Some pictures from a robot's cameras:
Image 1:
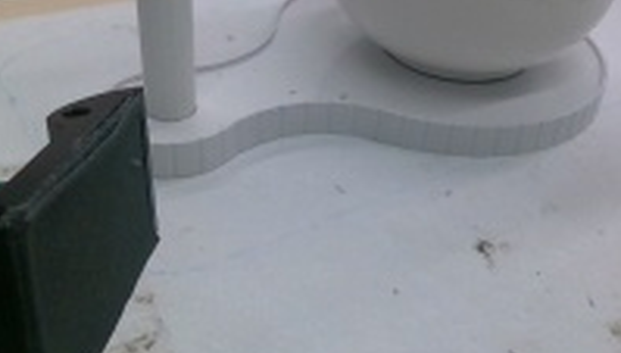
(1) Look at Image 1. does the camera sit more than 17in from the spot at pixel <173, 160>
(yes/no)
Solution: No
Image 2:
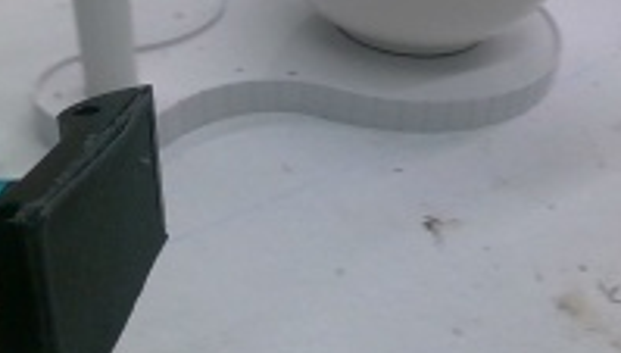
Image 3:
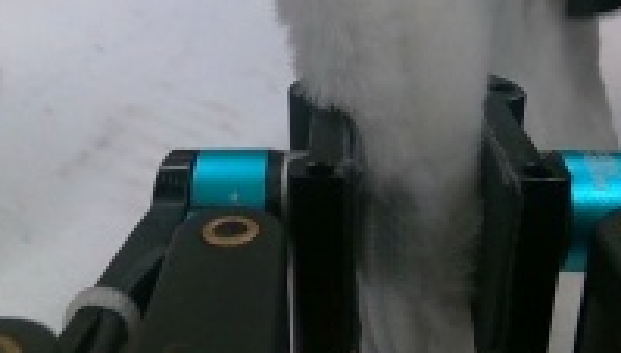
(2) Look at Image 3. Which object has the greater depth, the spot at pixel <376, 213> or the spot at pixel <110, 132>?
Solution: spot at pixel <110, 132>
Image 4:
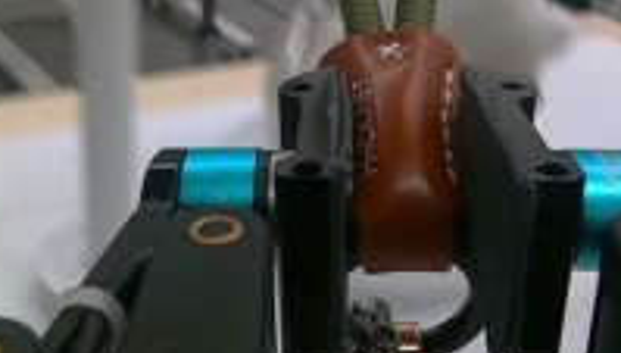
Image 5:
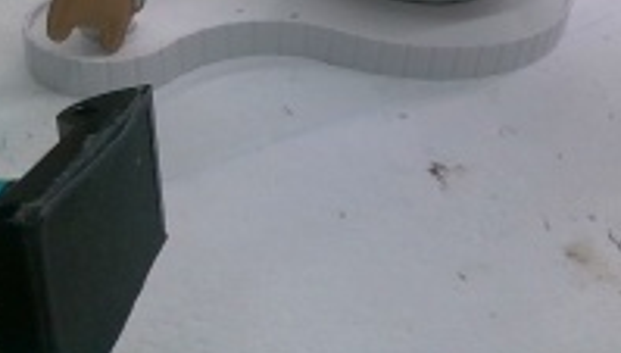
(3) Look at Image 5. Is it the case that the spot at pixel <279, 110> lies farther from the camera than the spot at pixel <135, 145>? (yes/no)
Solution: Yes
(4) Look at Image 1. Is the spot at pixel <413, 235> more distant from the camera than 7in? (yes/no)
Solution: Yes
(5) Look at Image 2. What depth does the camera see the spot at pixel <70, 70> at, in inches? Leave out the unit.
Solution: 10.9
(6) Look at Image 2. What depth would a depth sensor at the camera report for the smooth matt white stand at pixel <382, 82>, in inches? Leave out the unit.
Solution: 11.2
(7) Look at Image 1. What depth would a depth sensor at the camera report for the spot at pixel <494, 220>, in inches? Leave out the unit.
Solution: 10.0
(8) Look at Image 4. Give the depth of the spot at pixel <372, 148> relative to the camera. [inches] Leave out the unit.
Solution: 4.2
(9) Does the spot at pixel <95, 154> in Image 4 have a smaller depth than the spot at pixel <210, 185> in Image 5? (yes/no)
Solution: No
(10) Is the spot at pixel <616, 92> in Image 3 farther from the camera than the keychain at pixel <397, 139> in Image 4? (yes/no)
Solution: Yes
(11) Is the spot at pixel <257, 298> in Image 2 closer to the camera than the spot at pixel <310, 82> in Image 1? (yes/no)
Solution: Yes
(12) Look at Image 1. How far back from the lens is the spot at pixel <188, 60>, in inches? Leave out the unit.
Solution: 10.3
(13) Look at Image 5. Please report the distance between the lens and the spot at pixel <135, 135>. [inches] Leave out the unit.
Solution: 3.8
